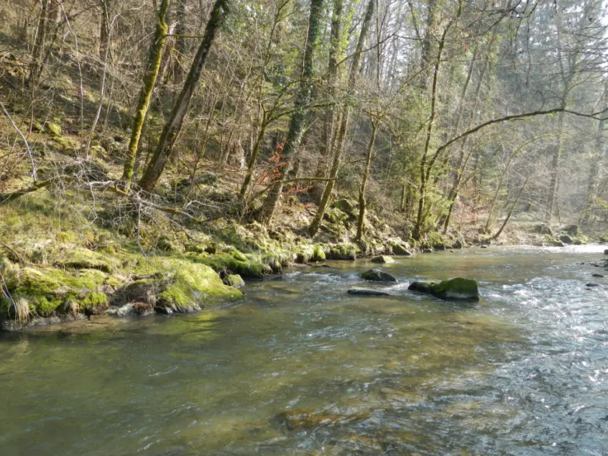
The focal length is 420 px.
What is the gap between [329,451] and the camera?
3.48 m

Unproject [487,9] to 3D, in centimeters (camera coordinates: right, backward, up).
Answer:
(148, -340, 176)

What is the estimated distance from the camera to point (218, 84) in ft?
44.4

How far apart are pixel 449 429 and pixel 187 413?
2.45 meters

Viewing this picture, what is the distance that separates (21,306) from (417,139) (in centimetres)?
1726

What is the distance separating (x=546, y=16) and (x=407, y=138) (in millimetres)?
15912

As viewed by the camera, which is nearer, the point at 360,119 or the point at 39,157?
the point at 39,157

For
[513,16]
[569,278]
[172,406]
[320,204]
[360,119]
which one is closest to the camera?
[513,16]

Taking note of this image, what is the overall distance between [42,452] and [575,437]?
179 inches

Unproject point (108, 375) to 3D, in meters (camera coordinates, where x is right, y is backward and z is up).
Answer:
(-2.20, -4.74, -1.67)

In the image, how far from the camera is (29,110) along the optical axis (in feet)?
32.3

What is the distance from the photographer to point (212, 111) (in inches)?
480

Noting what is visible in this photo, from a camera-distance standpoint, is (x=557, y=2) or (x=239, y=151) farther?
(x=239, y=151)

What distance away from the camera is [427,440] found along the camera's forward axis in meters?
3.68

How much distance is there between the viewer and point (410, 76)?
54.0 feet

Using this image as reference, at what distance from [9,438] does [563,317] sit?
28.0ft

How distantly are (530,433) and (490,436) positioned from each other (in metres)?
0.40

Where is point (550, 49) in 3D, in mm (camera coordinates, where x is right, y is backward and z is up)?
(1982, -3386, 1432)

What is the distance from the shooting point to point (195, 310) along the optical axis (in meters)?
7.62

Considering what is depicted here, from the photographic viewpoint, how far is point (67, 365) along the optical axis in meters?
4.92

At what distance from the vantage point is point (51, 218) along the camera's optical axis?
8093 mm

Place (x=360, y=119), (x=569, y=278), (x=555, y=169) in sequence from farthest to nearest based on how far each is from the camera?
(x=555, y=169) > (x=360, y=119) > (x=569, y=278)

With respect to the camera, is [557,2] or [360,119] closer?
[557,2]
